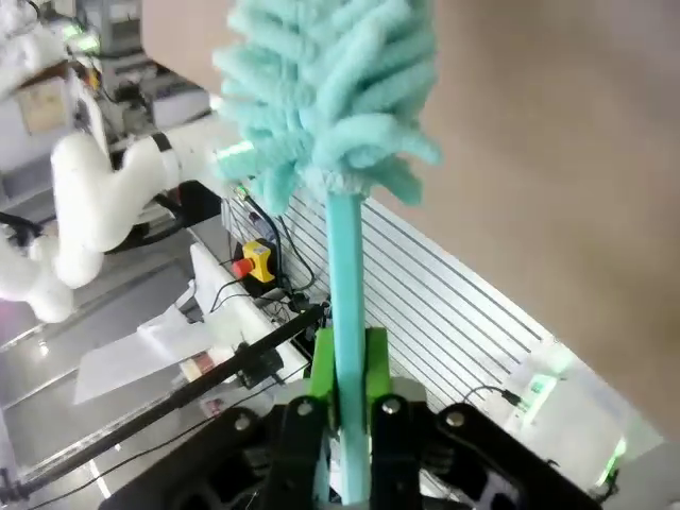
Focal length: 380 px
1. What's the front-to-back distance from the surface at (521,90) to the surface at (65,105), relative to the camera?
202.4 centimetres
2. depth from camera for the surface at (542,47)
19.2 centimetres
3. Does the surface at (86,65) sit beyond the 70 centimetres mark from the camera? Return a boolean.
True
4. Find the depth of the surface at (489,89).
23.6 centimetres
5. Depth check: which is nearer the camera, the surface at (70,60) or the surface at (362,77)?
The surface at (362,77)
